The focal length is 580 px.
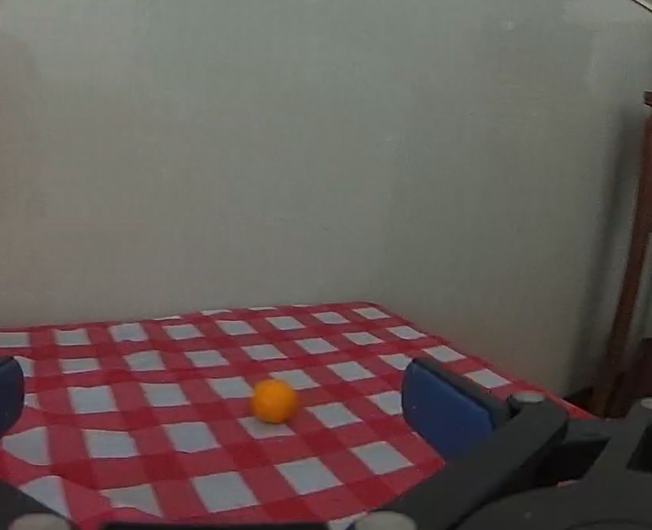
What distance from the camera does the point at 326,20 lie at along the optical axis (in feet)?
2.017

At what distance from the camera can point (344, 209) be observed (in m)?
0.684

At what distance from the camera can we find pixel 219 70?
56.4 centimetres

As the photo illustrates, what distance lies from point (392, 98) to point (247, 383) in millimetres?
394

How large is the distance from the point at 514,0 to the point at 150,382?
715 mm

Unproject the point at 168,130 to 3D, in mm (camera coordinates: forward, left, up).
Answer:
(551, 153, 132)

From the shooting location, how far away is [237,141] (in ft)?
1.945

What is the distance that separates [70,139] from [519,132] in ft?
2.045

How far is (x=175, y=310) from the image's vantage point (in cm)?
60.0

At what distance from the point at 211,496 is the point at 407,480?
12.3cm

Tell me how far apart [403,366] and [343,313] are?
140 mm

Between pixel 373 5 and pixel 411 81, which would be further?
pixel 411 81

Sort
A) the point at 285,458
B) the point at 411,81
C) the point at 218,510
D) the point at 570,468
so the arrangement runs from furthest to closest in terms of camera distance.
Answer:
1. the point at 411,81
2. the point at 285,458
3. the point at 218,510
4. the point at 570,468

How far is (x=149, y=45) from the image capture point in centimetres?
52.0

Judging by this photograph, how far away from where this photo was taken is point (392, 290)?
754 mm

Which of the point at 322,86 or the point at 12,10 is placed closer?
the point at 12,10

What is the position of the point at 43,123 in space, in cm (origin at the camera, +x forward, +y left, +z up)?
(48.4, 25.8, 13.1)

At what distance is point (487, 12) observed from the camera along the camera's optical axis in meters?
0.743

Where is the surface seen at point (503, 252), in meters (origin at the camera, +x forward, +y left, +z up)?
(0.859, -0.270, 0.016)

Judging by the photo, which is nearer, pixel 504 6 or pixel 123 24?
pixel 123 24

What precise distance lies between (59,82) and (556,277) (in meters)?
0.818

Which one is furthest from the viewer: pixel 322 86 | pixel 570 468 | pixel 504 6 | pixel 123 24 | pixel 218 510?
pixel 504 6

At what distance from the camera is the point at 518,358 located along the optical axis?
0.945m
